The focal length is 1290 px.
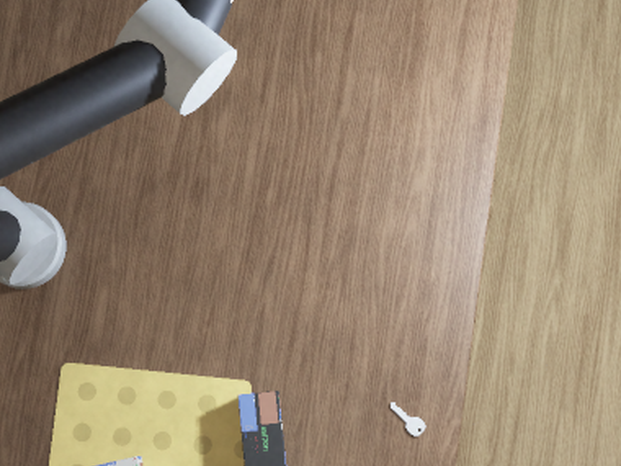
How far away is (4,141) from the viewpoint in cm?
106.0

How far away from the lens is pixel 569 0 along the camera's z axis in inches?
89.99

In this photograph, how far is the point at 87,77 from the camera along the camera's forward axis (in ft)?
3.610

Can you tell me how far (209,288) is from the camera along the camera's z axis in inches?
60.30

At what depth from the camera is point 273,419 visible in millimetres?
1467

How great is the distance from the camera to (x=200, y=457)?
1.497 metres

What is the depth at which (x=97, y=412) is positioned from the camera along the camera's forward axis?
1.506m

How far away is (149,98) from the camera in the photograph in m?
1.138

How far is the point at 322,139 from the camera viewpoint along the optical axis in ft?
5.124

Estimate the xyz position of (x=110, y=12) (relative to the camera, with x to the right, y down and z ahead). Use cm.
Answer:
(-25.0, -27.5, 159.0)
